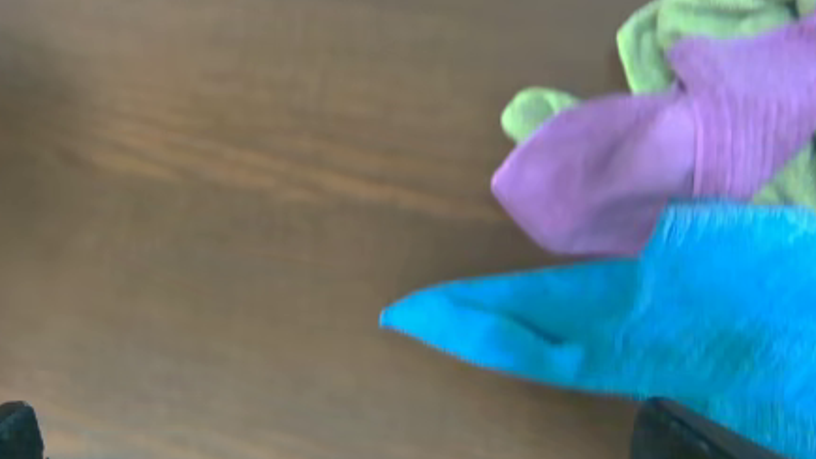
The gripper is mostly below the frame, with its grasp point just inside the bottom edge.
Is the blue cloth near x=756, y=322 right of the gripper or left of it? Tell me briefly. Pretty sure it's right.
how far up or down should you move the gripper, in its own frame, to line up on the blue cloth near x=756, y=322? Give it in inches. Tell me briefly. Go 4.8 inches down.
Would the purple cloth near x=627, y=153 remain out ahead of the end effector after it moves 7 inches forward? Yes
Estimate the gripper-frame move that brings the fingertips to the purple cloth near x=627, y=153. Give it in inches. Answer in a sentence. Move the gripper 7.1 inches right, 1.7 inches down and 11.1 inches forward.
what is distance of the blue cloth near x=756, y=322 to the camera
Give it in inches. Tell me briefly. Its depth is about 13.5 inches.
